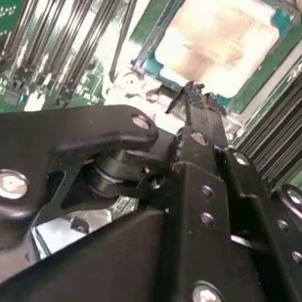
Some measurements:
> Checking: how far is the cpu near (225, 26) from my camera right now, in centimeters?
15.8 centimeters, roughly.
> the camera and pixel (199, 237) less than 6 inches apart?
Yes
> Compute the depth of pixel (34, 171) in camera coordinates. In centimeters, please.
Approximately 7.7 centimeters.
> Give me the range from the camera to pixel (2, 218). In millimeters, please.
Estimated at 66 millimeters.
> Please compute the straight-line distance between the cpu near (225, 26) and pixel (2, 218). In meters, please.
~0.125 meters
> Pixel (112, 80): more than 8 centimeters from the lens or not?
Yes
